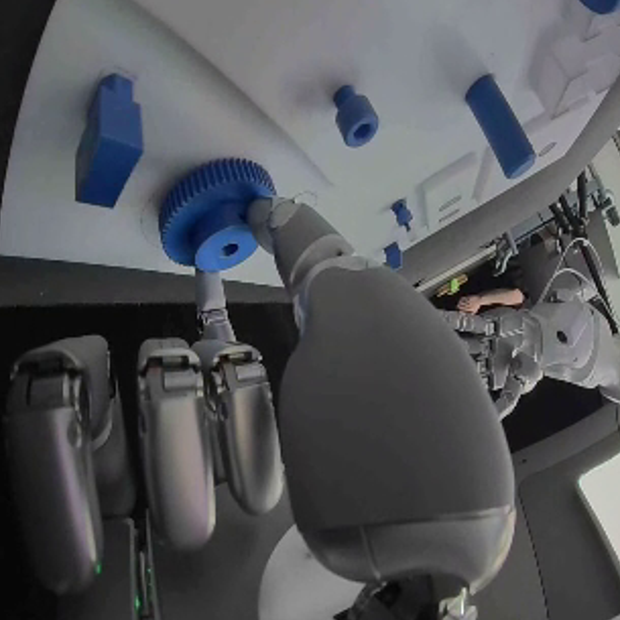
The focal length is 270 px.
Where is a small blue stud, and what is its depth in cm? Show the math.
Location: (356, 116)
Opposite edges: (340, 87), (367, 141)
Apparent span = sqrt((367 - 340)**2 + (141 - 87)**2) = 60 px
Real span ~ 1.8 cm
Distance from the camera = focal length * real span / apparent span = 270 * 1.8 / 60 = 8.1 cm
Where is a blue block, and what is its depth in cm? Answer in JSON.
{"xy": [110, 141], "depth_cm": 5.2}
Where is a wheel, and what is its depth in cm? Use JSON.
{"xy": [218, 210], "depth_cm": 11.9}
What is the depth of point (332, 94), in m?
0.08
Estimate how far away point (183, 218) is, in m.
0.11
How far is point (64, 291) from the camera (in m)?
0.14
